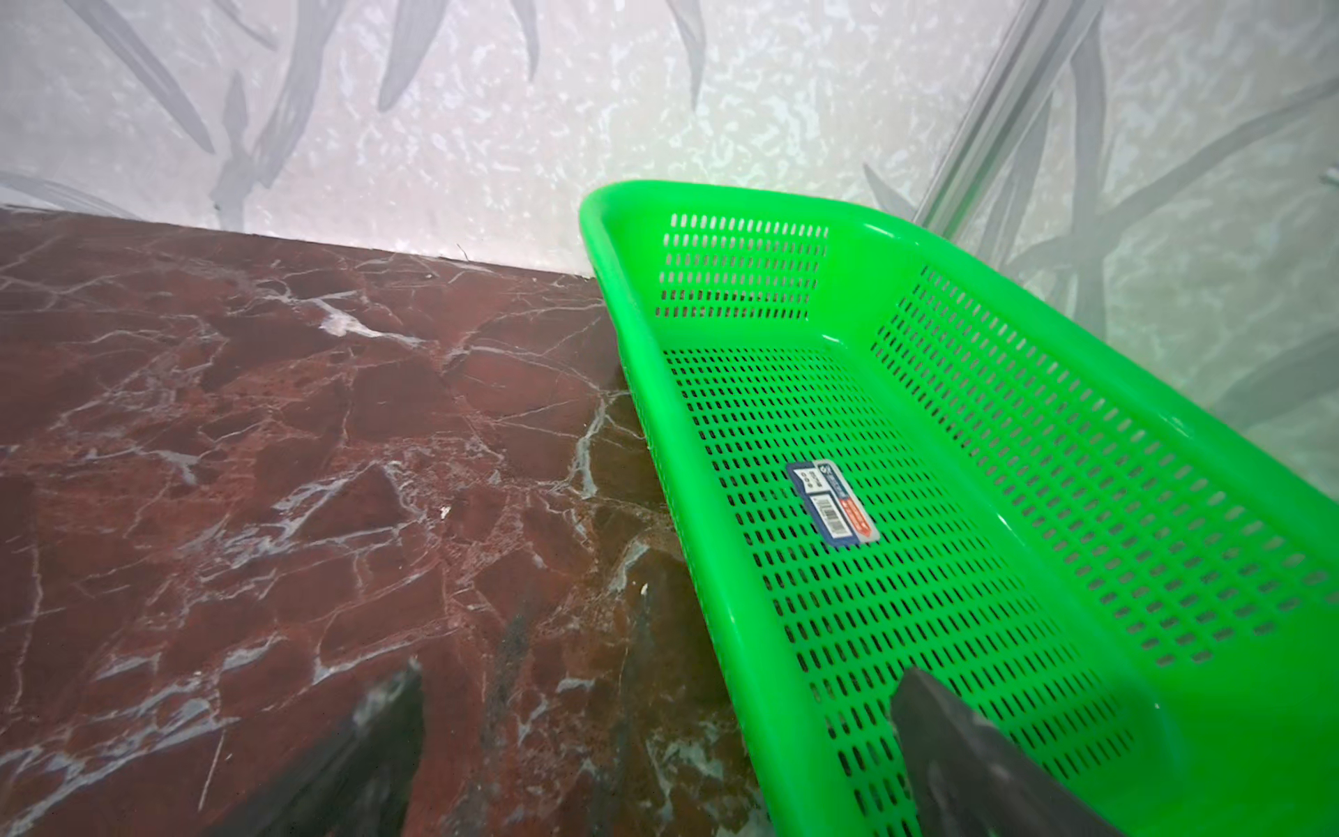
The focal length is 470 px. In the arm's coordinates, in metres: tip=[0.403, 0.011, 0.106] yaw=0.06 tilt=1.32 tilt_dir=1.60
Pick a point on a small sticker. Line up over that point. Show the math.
Small sticker: pixel (834, 504)
Where the gripper would land: (607, 815)
Error right in the picture ≈ 0.119 m
Error up in the picture ≈ 0.133 m
Picture right, in the arm's axes = (cos(yaw), sin(yaw)) = (cos(0.06), sin(0.06)) = (0.998, 0.060)
Picture up, in the arm's axes = (-sin(yaw), cos(yaw)) = (-0.060, 0.998)
Move = error right * picture right + error up * picture up = 0.119 * (0.998, 0.060) + 0.133 * (-0.060, 0.998) = (0.111, 0.140) m
Goal = tip + move = (0.403, 0.011) + (0.111, 0.140) = (0.514, 0.151) m
Distance to move = sqrt(0.111^2 + 0.140^2) = 0.179 m
Lined up before moving (within 0.02 m)? 0.179 >= 0.02, so no
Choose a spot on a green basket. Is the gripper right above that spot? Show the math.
Green basket: pixel (724, 637)
Where the gripper would land: (607, 815)
Error right in the picture ≈ 0.018 m
Error up in the picture ≈ 0.012 m
Picture right, in the arm's axes = (cos(yaw), sin(yaw)) = (cos(0.06), sin(0.06)) = (0.998, 0.060)
Picture up, in the arm's axes = (-sin(yaw), cos(yaw)) = (-0.060, 0.998)
Move = error right * picture right + error up * picture up = 0.018 * (0.998, 0.060) + 0.012 * (-0.060, 0.998) = (0.017, 0.013) m
Goal = tip + move = (0.403, 0.011) + (0.017, 0.013) = (0.420, 0.024) m
Distance to move = sqrt(0.017^2 + 0.013^2) = 0.021 m
Lined up (within 0.02 m)? 0.021 >= 0.02, so no
